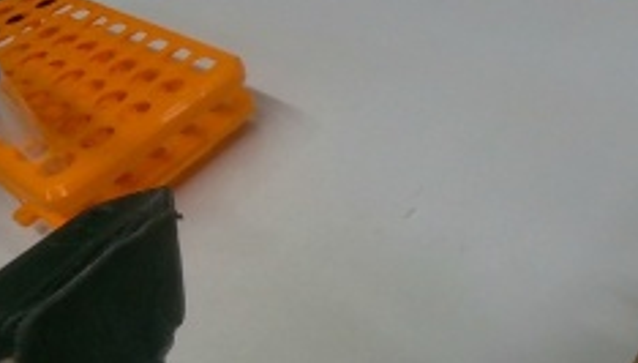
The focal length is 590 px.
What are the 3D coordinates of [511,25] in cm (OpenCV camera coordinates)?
(12.8, -10.3, 37.8)

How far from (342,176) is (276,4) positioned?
0.21 meters

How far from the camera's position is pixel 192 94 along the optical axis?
321 millimetres

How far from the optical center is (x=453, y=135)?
1.040 feet

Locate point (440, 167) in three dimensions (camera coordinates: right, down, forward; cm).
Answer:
(6.4, -0.7, 30.3)

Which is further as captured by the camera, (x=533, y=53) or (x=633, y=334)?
(x=533, y=53)

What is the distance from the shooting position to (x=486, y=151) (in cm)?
30.3

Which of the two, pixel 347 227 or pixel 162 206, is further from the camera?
pixel 347 227

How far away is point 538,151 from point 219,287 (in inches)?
6.73

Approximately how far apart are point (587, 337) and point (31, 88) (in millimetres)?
325

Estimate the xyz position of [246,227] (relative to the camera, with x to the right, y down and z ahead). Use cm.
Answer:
(-3.5, 2.3, 30.8)

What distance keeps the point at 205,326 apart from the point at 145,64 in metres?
0.16

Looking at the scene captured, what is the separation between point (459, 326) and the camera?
0.775ft

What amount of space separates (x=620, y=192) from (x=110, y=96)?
0.27m

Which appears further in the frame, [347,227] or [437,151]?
[437,151]

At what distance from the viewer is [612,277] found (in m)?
0.23

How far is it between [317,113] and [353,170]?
0.06 meters

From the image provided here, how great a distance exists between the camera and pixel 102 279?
0.07 metres

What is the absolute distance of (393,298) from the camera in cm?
25.5

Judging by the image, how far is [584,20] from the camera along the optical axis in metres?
0.36

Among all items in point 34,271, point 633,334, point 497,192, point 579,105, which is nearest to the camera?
point 34,271

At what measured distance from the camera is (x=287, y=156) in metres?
0.34

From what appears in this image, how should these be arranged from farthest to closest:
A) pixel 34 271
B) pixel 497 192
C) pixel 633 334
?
1. pixel 497 192
2. pixel 633 334
3. pixel 34 271
